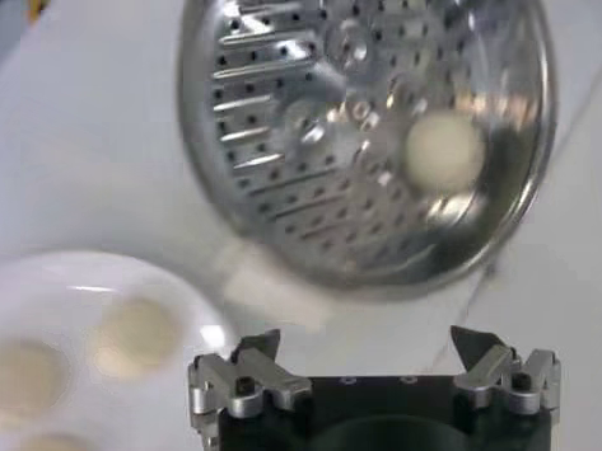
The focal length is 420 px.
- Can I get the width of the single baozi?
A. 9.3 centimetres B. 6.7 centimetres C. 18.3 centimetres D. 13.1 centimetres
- B.
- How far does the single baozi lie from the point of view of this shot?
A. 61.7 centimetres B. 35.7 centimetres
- B.
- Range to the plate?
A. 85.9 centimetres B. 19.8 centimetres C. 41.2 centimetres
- C.
